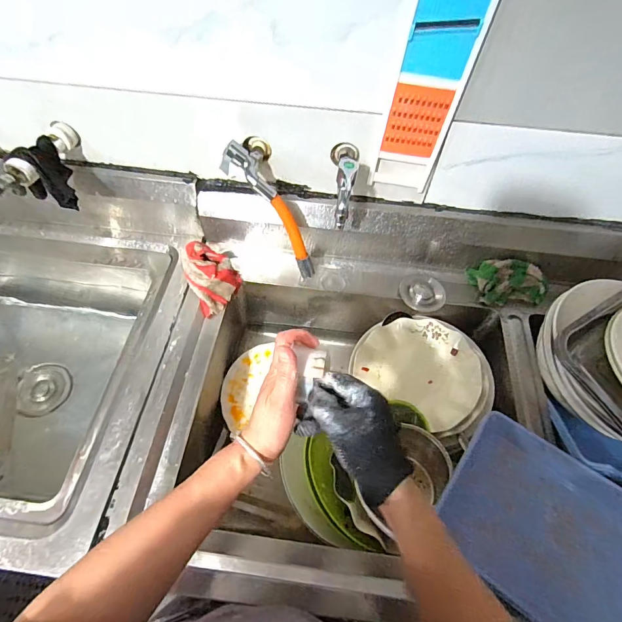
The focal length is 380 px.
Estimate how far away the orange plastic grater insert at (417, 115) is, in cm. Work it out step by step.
Edge pixels: (428, 86), (410, 156)
True span ≈ 10.3 cm
Span in the image = √((428 - 410)² + (156 - 86)²) = 72 px
Depth = focal length × true span / span in the image = 380 × 10.3 / 72 = 54.4 cm
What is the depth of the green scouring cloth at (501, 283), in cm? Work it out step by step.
Edge pixels: (469, 284), (546, 280)
True span ≈ 14.4 cm
Span in the image = √((546 - 469)² + (284 - 280)²) = 77 px
Depth = focal length × true span / span in the image = 380 × 14.4 / 77 = 71.1 cm
